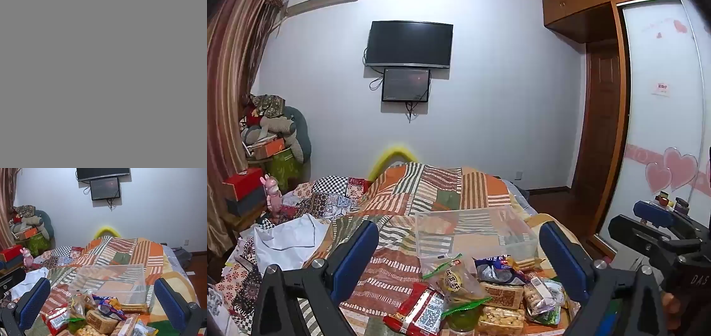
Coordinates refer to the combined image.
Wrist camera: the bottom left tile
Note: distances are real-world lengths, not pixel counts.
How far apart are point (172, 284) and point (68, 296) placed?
0.41 meters

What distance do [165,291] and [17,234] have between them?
1.95 meters

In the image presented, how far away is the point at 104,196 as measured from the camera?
1.52 metres

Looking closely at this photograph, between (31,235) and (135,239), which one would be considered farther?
(31,235)

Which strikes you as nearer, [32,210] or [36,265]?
[36,265]

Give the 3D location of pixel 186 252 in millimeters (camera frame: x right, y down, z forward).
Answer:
(1123, 27, 1399)

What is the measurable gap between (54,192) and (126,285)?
1.81m

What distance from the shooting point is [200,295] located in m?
0.95

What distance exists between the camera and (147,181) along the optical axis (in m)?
1.40

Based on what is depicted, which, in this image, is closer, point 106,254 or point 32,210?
point 106,254

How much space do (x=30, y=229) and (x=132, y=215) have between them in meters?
1.52

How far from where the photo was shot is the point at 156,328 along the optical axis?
0.27 meters

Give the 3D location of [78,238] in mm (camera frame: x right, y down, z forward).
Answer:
(-400, -216, 1901)

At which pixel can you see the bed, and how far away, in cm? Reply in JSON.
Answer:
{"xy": [105, 252], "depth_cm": 83.0}

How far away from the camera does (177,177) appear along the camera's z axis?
1268 millimetres

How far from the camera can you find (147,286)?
434 millimetres

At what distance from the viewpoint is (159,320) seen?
0.29 m

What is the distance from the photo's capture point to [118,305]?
0.31 m
